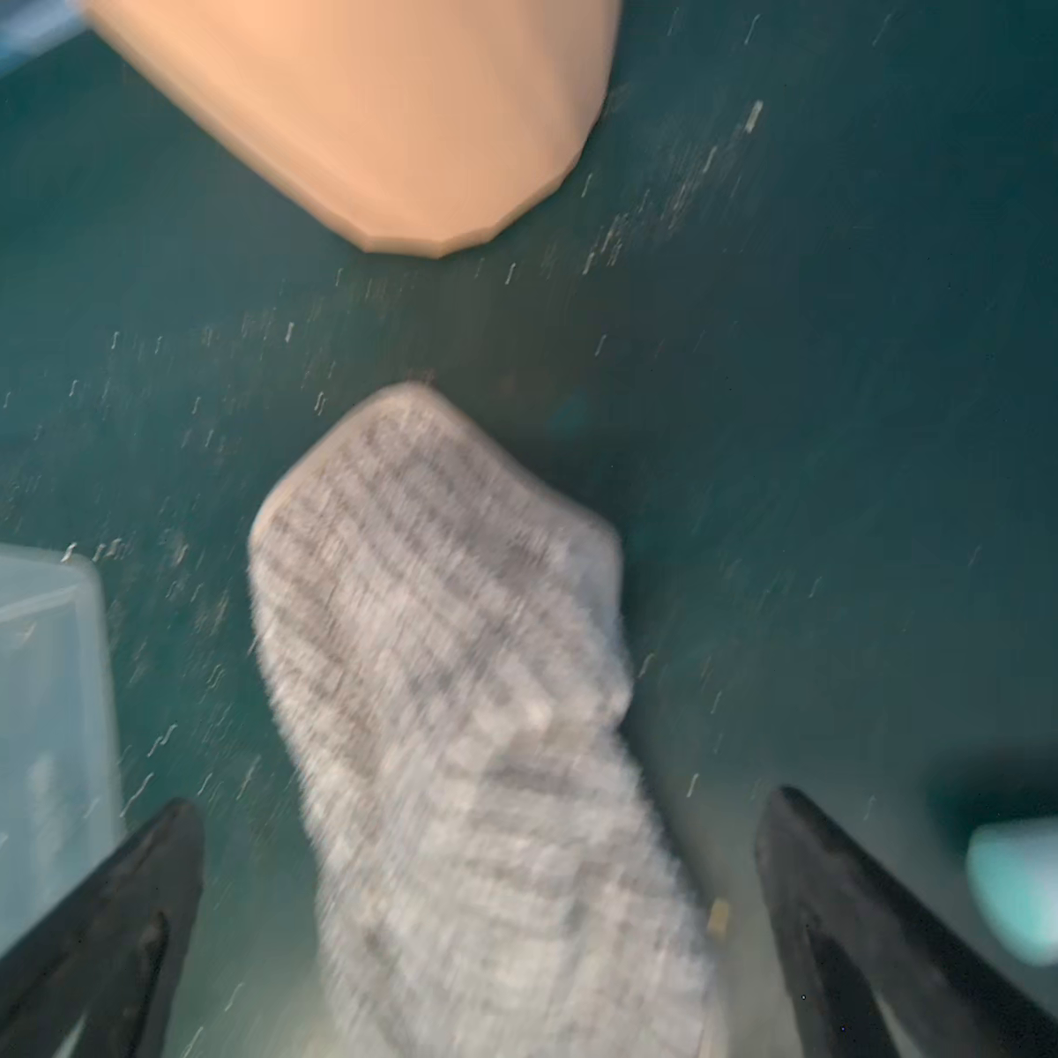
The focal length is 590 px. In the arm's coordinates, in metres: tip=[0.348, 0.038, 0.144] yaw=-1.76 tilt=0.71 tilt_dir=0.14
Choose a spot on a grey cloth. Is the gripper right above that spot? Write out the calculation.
Grey cloth: pixel (487, 979)
Where the gripper would land: (560, 722)
Offset right in the picture ≈ -0.019 m
Offset up in the picture ≈ -0.064 m
Picture right, in the arm's axes = (cos(yaw), sin(yaw)) = (cos(-1.76), sin(-1.76)) = (-0.188, -0.982)
Picture up, in the arm's axes = (-sin(yaw), cos(yaw)) = (0.982, -0.188)
Move = offset right · picture right + offset up · picture up = -0.019 · (-0.188, -0.982) + (-0.064) · (0.982, -0.188) = (-0.059, 0.031) m
Goal = tip + move = (0.348, 0.038) + (-0.059, 0.031) = (0.289, 0.069) m
Length of the move = √((-0.059)² + 0.031²) = 0.067 m
Lined up (within 0.02 m)? 0.067 ≥ 0.02, so no
